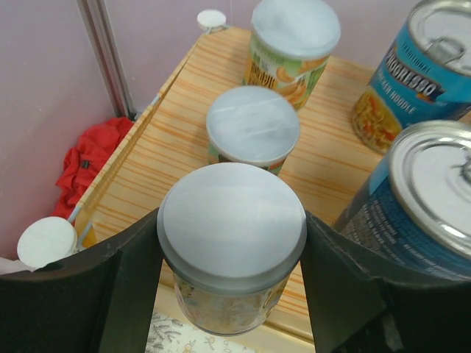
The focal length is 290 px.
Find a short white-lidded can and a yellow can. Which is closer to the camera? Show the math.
Short white-lidded can: at (231, 220), depth ≈ 11.8 cm
Yellow can: at (295, 37), depth ≈ 22.8 cm
Compare the depths: 11.8 < 22.8
Answer: short white-lidded can
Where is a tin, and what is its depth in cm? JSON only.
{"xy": [408, 213], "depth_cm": 13.4}
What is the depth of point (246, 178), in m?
0.13
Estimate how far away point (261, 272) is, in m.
0.11
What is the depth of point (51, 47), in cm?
42.8
